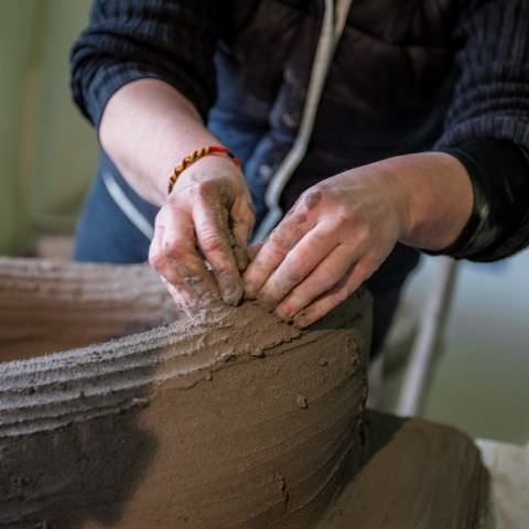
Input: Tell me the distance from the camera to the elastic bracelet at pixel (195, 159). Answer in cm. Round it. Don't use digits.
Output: One hundred sixteen centimetres.
